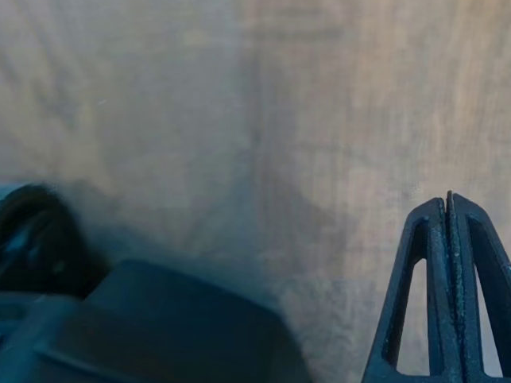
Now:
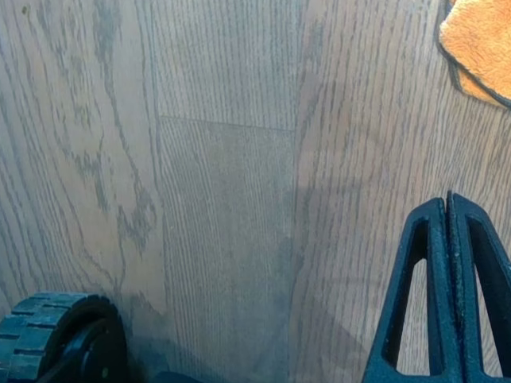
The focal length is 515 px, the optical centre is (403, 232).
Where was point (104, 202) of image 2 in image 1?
[13, 75]
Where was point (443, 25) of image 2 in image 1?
out of view
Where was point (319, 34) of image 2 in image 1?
out of view
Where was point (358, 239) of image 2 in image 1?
[319, 106]
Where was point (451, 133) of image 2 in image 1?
out of view
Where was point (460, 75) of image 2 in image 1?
out of view
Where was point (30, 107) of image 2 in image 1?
out of view
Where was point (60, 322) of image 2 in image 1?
out of view
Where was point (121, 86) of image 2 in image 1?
out of view
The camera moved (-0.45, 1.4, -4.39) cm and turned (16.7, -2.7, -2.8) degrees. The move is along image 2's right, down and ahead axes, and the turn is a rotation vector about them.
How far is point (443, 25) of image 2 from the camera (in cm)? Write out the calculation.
In image 1: out of view, so can't triangulate
Depth ≈ 41.1 cm
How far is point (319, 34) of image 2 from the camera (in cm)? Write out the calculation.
In image 1: out of view, so can't triangulate
Depth ≈ 43.5 cm
